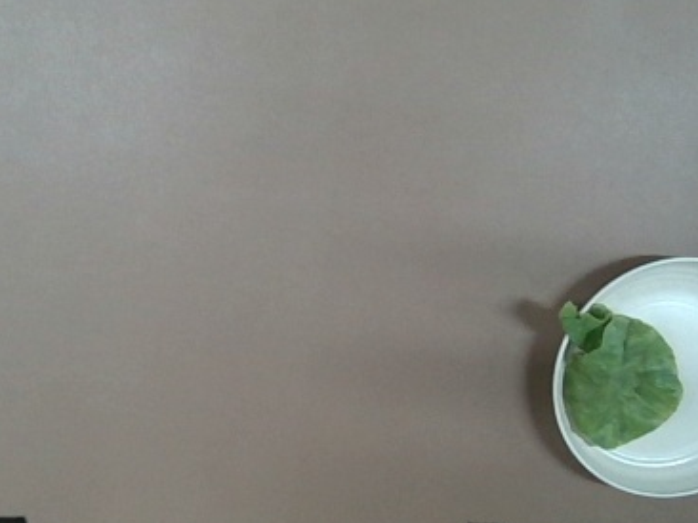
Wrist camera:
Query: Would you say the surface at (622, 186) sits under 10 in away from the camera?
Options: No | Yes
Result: No
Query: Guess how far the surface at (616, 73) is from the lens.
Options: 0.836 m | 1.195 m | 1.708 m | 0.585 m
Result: 0.585 m
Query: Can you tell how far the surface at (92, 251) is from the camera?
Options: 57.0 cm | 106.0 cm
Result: 57.0 cm
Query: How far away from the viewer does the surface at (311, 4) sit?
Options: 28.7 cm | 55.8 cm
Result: 55.8 cm
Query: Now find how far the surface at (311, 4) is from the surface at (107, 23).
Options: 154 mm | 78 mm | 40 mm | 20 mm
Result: 154 mm
